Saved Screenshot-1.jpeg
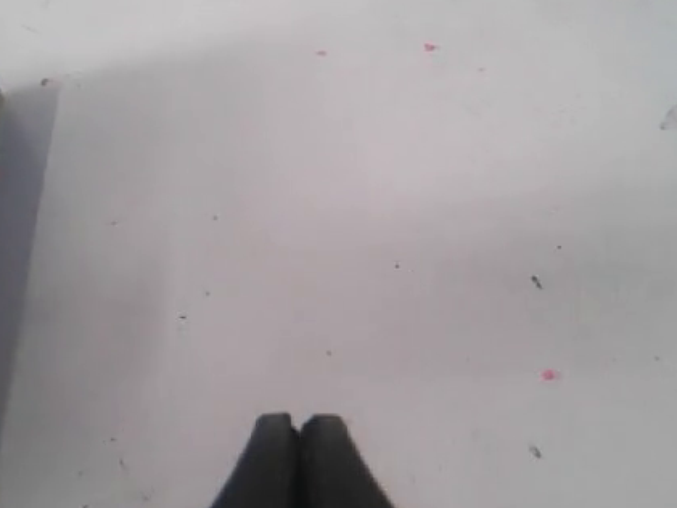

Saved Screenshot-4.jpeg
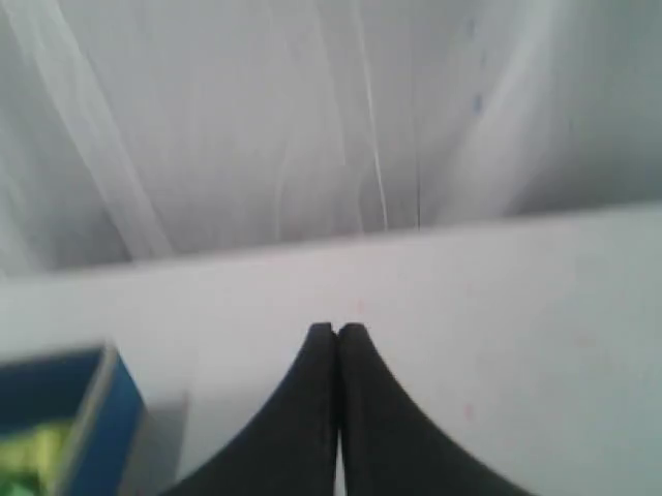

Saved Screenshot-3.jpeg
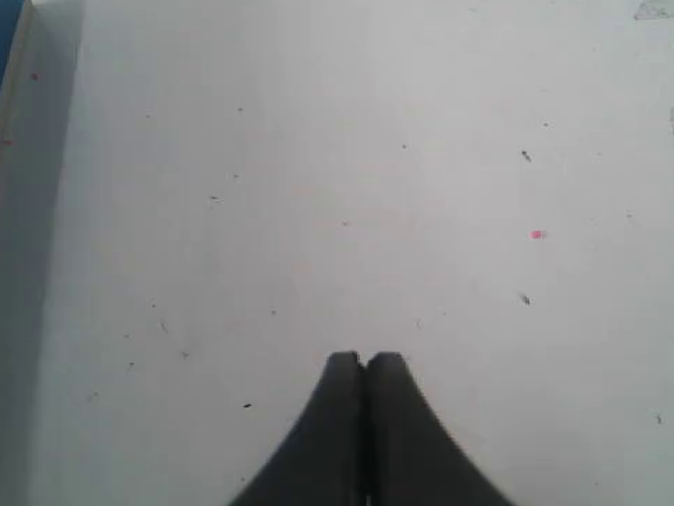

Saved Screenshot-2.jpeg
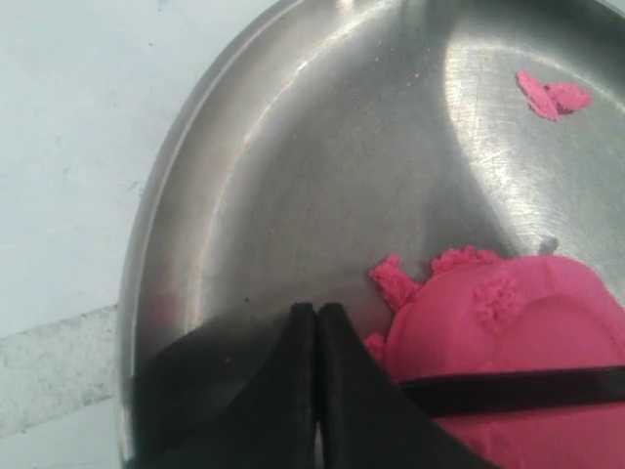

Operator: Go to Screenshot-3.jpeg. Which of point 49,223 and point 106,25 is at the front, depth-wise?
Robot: point 49,223
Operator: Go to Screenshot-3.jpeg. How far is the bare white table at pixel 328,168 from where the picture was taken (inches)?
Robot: 11.9
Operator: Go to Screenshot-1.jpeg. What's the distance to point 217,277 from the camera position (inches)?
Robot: 12.8
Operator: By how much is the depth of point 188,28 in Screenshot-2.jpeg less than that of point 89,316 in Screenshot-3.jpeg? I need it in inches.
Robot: 5.3
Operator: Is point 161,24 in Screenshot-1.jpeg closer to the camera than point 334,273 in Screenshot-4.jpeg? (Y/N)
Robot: Y
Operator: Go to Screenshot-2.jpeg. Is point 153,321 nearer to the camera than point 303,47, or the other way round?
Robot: point 153,321
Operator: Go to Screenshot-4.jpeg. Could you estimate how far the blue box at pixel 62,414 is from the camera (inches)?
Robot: 16.0
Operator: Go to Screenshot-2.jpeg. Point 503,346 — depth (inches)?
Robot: 4.4
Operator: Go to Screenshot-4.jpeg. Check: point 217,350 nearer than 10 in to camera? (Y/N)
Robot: N
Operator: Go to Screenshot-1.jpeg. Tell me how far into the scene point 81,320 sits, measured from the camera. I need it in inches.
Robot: 12.4
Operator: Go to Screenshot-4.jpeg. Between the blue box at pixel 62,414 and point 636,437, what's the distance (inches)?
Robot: 17.1
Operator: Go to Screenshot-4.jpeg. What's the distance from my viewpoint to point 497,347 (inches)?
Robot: 18.3
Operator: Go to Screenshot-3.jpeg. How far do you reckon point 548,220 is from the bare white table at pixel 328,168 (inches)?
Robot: 3.8
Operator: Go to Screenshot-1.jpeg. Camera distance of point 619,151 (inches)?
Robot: 13.9
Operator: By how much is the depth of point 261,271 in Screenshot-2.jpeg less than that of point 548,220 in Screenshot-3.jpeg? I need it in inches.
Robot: 5.5
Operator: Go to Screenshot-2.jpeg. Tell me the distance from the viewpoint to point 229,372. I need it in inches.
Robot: 4.5
